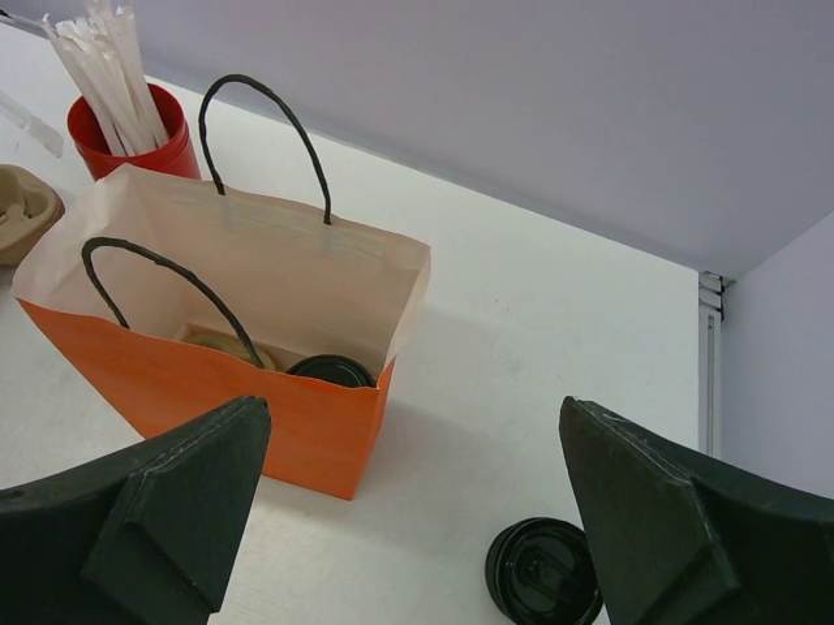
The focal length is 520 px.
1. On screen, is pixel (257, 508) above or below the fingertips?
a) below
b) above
a) below
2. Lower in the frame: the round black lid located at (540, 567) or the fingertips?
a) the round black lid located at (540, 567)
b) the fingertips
a) the round black lid located at (540, 567)
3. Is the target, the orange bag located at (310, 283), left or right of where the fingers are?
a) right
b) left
b) left
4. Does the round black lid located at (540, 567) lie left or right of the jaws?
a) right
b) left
a) right
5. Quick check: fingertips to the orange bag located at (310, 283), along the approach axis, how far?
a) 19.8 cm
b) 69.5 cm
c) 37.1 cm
a) 19.8 cm
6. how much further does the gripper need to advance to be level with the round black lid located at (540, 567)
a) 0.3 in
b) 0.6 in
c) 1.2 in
c) 1.2 in
